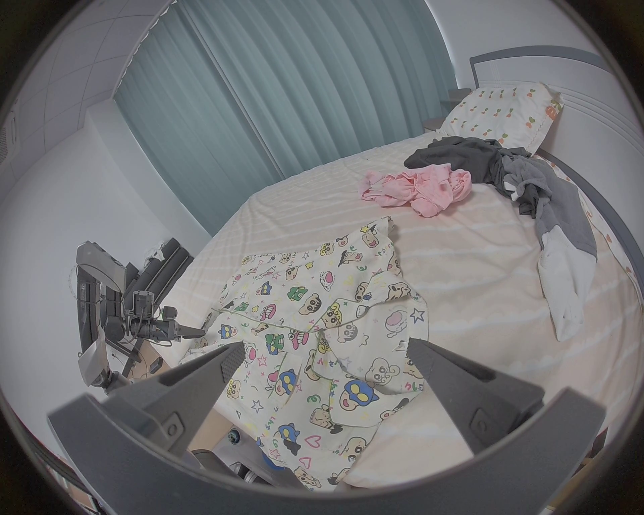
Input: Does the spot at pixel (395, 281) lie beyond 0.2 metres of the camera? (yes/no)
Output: yes
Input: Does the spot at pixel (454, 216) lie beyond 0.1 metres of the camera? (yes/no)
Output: yes
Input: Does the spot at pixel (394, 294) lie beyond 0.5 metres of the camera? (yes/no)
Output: no
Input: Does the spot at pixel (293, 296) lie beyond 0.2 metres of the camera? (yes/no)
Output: yes
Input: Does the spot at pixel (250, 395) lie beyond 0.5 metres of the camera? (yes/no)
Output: no
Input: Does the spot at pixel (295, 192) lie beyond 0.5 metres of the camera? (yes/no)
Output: yes
